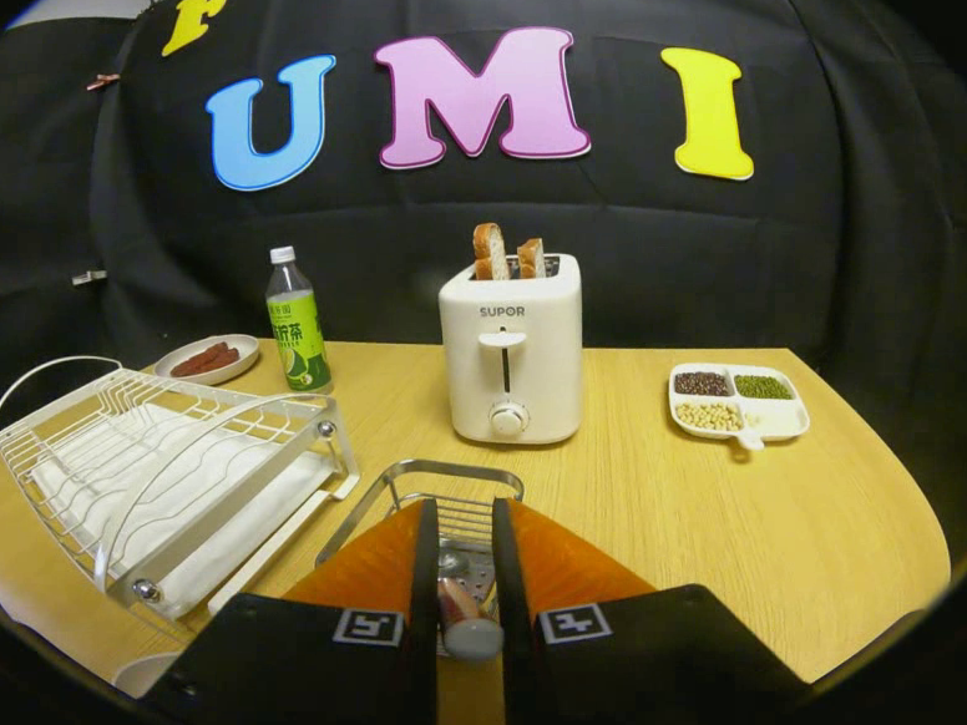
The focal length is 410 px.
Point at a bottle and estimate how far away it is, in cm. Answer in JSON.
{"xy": [292, 302], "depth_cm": 43.3}
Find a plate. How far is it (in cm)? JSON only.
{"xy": [242, 343], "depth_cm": 66.6}
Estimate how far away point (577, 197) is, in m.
0.585
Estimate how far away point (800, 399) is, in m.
0.326
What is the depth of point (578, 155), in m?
0.557
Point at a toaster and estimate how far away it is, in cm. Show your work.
Location: (509, 318)
Edge pixels: (444, 348), (581, 348)
Size in pixels = 581 - 444 = 137 px
Physical size ~ 11.4 cm
Distance from the camera = focal length * physical size / size in pixels = 410 * 11.4 / 137 = 34.1 cm
